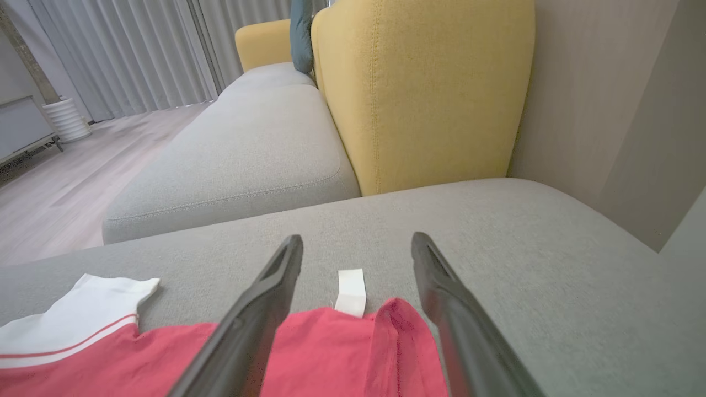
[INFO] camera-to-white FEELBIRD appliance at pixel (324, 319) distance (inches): not visible
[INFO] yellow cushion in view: yes
